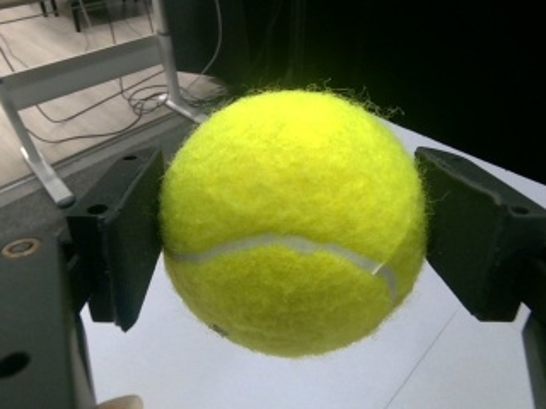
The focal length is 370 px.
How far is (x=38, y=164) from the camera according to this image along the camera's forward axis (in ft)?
5.272

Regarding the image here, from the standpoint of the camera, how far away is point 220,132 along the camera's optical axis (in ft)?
0.297

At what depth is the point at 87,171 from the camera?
1.646 m

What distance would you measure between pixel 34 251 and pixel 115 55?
1.912 meters

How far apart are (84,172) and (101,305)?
1762mm

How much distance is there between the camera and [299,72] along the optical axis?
62.55 inches

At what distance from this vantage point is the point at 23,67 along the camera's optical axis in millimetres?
2561

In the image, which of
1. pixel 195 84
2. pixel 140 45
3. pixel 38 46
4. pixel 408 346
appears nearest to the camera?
pixel 408 346

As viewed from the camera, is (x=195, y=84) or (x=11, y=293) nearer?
(x=11, y=293)

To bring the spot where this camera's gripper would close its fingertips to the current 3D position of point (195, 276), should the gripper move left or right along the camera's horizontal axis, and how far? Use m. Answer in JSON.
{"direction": "left", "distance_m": 0.021}

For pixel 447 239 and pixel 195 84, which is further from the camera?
pixel 195 84

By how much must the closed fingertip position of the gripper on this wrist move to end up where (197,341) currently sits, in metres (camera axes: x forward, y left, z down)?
(0.223, 0.070, 0.128)

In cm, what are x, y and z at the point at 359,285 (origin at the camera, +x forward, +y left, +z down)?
(8.5, -2.0, 1.9)

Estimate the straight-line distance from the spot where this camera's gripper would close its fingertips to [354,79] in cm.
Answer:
156.8

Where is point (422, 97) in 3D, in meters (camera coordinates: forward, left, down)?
(1.297, -0.519, -0.371)

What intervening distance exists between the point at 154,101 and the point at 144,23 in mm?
1554

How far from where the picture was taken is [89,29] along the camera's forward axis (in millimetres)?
3233

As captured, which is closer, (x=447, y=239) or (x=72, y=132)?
(x=447, y=239)

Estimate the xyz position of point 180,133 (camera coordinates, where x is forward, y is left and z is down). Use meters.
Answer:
(1.890, 0.478, -0.363)

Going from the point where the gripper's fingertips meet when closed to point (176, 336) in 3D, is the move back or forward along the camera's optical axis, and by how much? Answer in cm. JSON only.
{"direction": "forward", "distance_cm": 22.6}

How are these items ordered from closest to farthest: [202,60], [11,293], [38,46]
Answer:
[11,293] → [202,60] → [38,46]

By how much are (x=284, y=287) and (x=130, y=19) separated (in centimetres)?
388.6

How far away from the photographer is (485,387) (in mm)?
307

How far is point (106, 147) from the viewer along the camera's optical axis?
1.799 meters

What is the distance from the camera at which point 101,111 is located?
6.780 feet

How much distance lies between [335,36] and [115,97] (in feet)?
4.582

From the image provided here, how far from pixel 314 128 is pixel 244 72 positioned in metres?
1.933
